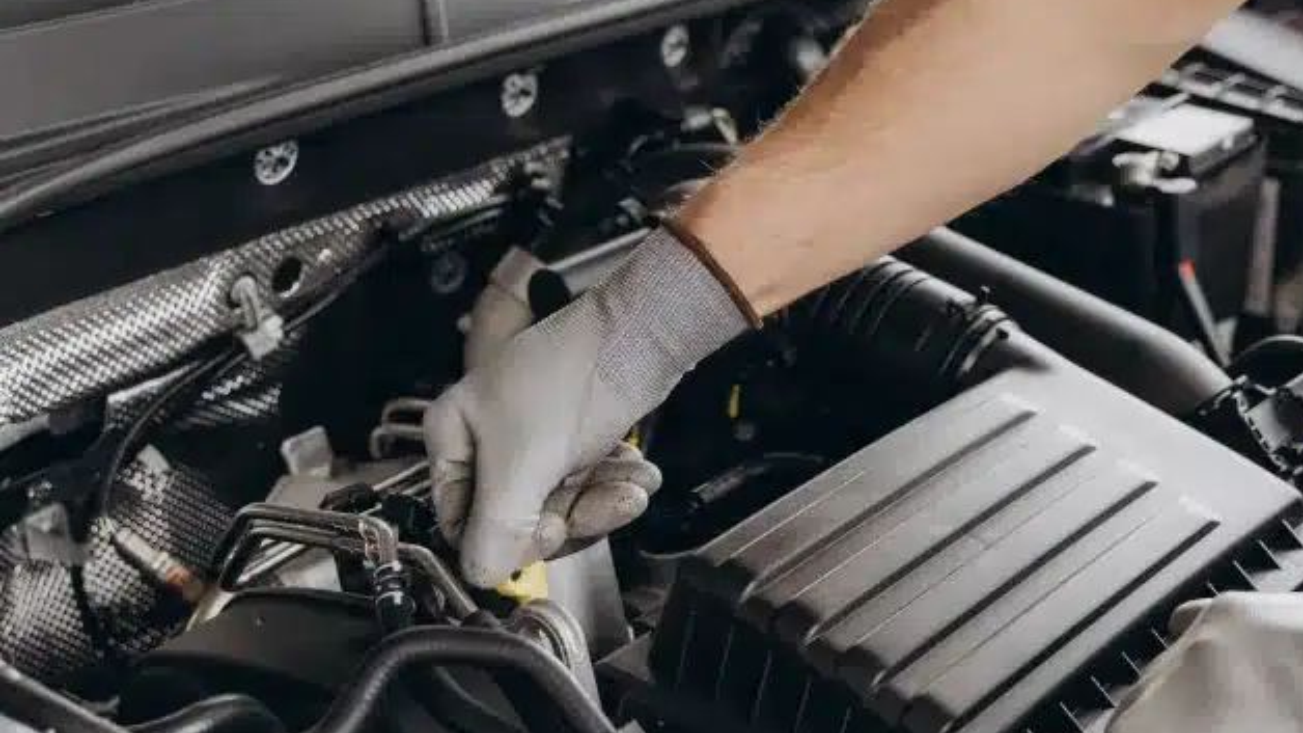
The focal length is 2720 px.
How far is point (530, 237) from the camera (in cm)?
157.2
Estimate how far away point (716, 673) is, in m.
1.281
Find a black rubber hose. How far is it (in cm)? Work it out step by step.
Position in the image: (1077, 322)
Edge pixels: (920, 239), (1214, 397)
Span in pixels = √((1214 - 920)² + (397 - 239)²) = 334 px
Actual span ≈ 19.2 cm
Distance = focal length × actual span / span in pixels = 2720 × 19.2 / 334 = 156.4 cm
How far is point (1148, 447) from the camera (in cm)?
141.6
